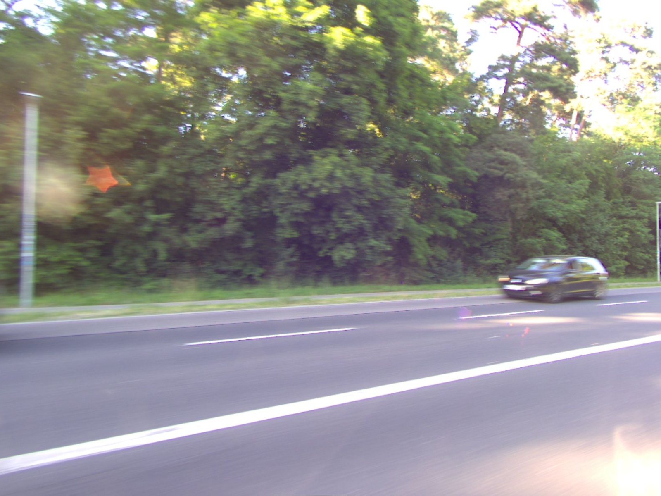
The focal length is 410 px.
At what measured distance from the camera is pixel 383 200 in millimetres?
17004

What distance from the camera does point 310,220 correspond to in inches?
630

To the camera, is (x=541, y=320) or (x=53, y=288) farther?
(x=541, y=320)

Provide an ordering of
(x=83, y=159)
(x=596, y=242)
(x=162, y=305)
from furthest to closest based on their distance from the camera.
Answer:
(x=596, y=242)
(x=83, y=159)
(x=162, y=305)

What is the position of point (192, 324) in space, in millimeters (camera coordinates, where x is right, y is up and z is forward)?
(-2677, -1423, 7824)

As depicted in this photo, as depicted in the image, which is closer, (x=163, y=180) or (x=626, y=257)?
(x=163, y=180)

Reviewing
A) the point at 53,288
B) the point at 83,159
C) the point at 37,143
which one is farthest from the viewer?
the point at 83,159

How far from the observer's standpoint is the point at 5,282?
5.39m

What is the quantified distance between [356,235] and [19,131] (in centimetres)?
1259

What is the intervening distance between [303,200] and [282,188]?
40.2 inches

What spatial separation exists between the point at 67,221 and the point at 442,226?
1666cm

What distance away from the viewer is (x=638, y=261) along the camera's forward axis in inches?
1364

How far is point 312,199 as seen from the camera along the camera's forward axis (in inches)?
653

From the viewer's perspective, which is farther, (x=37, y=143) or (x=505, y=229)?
(x=505, y=229)

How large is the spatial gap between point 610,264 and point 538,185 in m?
9.13

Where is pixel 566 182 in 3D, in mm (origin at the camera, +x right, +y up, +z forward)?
(17649, 4747, 30853)

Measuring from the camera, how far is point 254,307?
33.8 feet

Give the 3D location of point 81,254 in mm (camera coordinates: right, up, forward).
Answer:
(-8366, -212, 13492)

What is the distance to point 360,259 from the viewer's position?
1725 centimetres

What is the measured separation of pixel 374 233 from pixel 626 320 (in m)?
9.58

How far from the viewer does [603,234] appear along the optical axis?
30.9m

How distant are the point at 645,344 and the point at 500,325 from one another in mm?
2358

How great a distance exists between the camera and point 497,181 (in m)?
24.6
